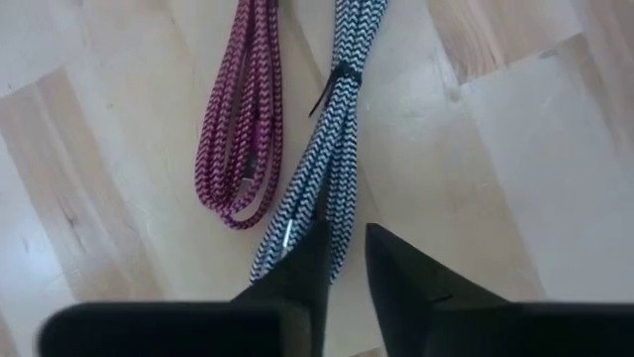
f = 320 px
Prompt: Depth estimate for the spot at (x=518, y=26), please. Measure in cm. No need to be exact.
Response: 11 centimeters.

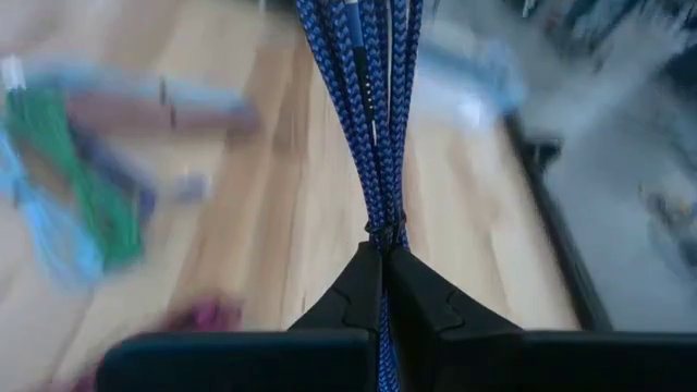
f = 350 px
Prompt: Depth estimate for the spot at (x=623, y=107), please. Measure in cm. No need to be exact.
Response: 380 centimeters.

